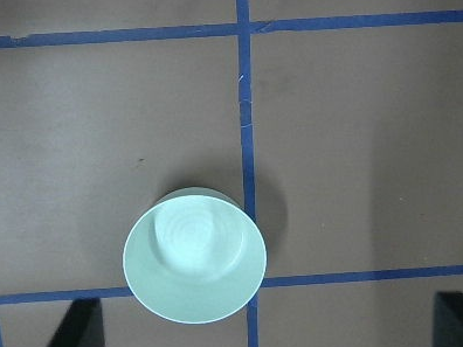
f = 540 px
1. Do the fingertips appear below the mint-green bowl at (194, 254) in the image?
Yes.
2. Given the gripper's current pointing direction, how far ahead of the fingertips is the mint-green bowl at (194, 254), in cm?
Approx. 33 cm.
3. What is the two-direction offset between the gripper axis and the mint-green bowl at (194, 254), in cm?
Left: 4 cm, down: 11 cm.
